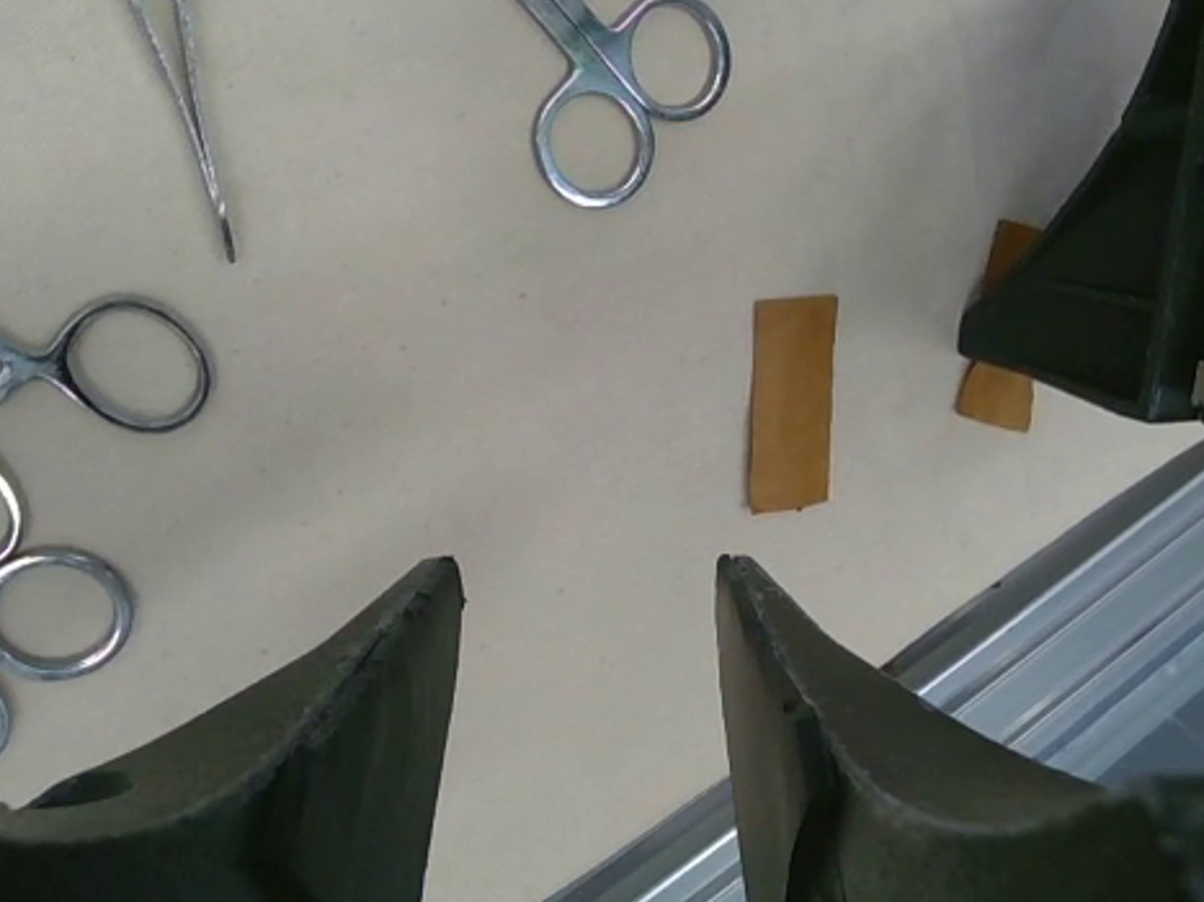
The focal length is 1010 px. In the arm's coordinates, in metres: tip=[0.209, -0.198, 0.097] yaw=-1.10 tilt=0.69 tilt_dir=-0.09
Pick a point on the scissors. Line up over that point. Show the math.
Scissors: at (596, 47)
Where the gripper would land: (448, 419)
Gap right in the image ≈ 0.035 m
Gap up in the image ≈ 0.079 m
Image right, in the arm's axes = (cos(yaw), sin(yaw)) = (cos(-1.10), sin(-1.10)) = (0.454, -0.891)
Image up, in the arm's axes = (-sin(yaw), cos(yaw)) = (0.891, 0.454)
Move = gap right · image right + gap up · image up = 0.035 · (0.454, -0.891) + 0.079 · (0.891, 0.454) = (0.086, 0.005) m
Target = tip + move = (0.209, -0.198) + (0.086, 0.005) = (0.295, -0.193) m
Distance to move = √(0.086² + 0.005²) = 0.086 m
Lined up before the move (within 0.02 m)? 0.086 ≥ 0.02, so no
